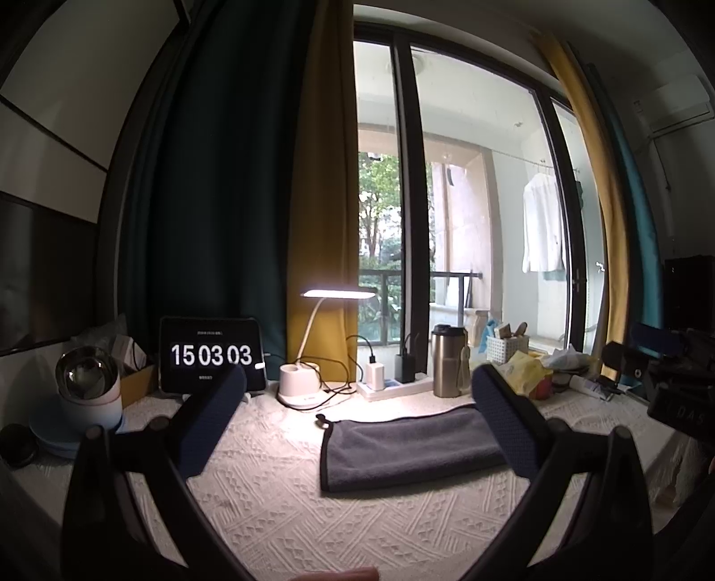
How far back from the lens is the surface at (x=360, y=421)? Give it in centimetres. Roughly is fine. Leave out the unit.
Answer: 46
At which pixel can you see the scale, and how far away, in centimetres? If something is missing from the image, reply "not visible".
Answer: not visible
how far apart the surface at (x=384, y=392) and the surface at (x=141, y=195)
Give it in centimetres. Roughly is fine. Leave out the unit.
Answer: 77
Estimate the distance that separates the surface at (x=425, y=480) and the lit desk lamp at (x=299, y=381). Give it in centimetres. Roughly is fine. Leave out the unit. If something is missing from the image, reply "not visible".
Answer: 36
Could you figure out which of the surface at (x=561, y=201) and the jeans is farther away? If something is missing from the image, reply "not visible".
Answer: not visible
